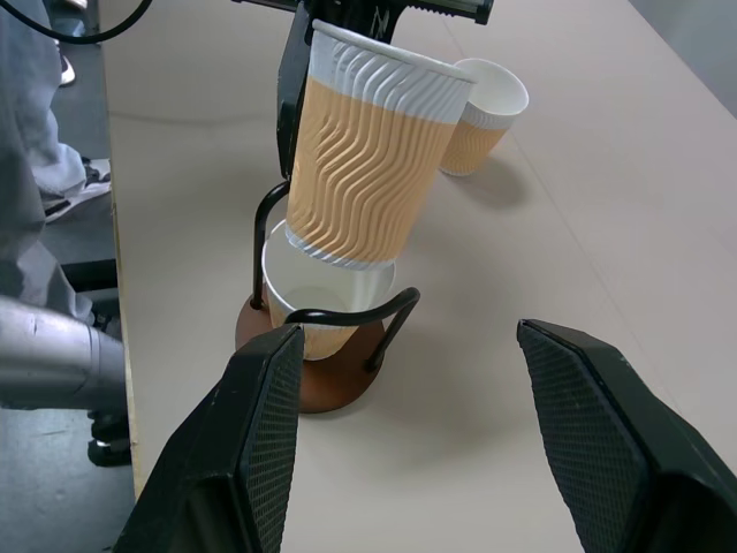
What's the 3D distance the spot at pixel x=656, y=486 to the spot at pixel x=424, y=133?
The distance is about 5.2 inches.
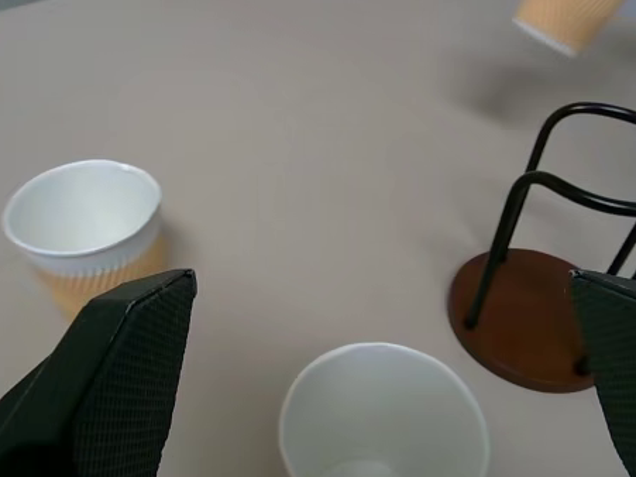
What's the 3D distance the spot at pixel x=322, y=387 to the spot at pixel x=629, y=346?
The distance is about 5.5 inches.
